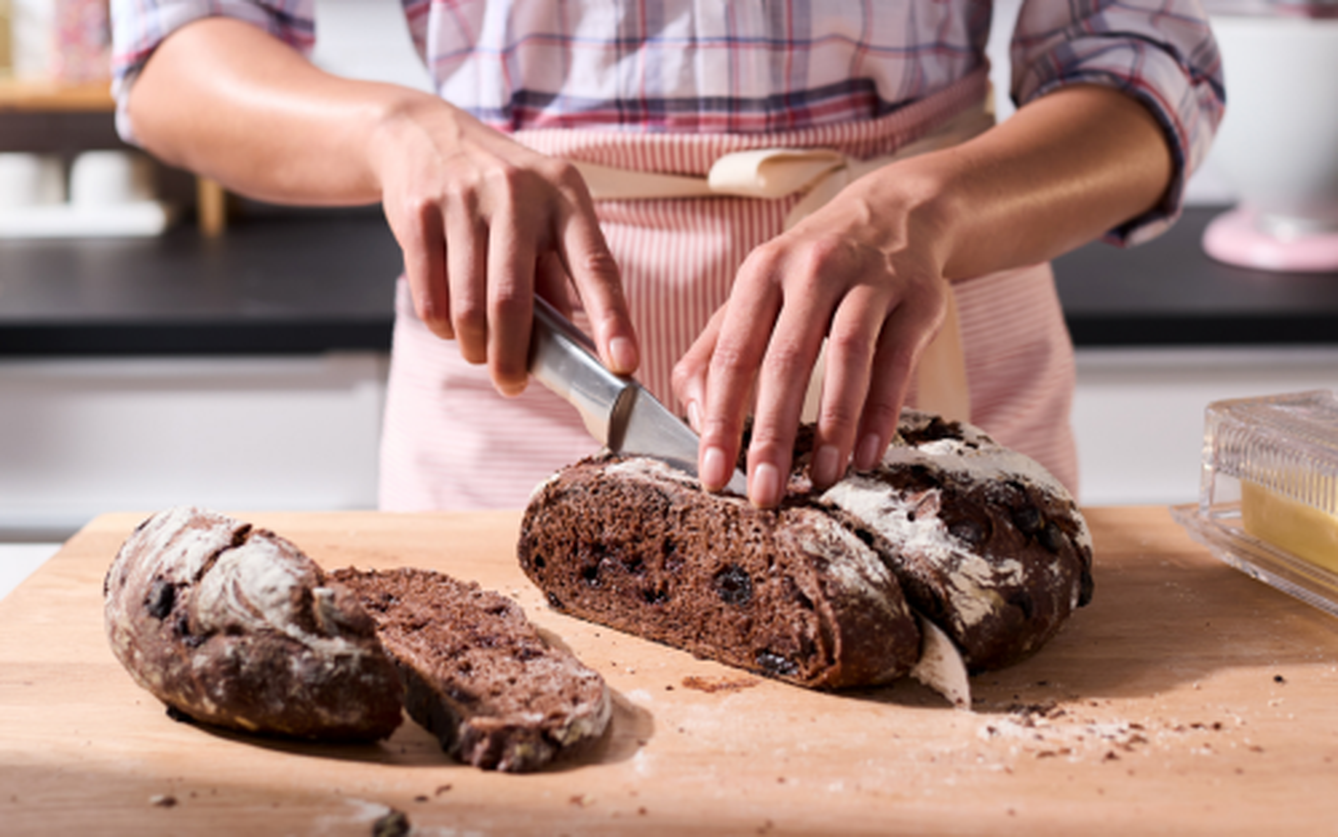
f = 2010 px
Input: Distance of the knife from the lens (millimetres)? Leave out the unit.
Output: 705
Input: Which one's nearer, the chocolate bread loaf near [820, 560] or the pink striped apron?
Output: chocolate bread loaf
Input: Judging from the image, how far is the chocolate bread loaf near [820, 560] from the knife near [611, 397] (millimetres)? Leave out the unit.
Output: 95
